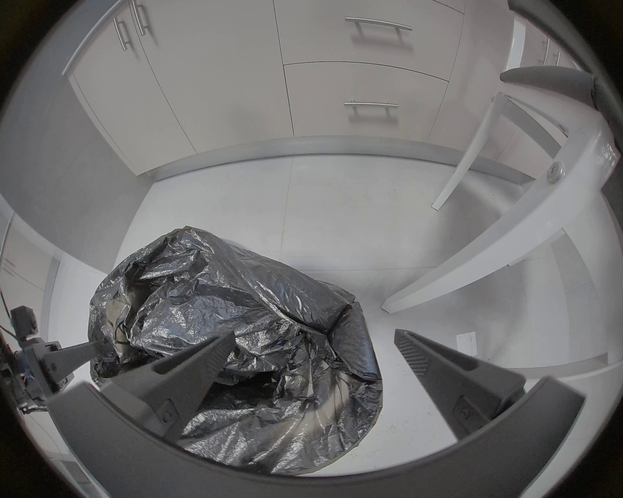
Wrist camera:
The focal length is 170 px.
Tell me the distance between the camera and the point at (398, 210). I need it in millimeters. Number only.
461
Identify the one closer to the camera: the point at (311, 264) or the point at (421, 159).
point at (311, 264)
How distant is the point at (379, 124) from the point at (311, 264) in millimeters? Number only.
468
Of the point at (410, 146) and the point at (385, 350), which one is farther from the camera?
point at (410, 146)
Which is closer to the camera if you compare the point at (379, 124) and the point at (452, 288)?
point at (452, 288)
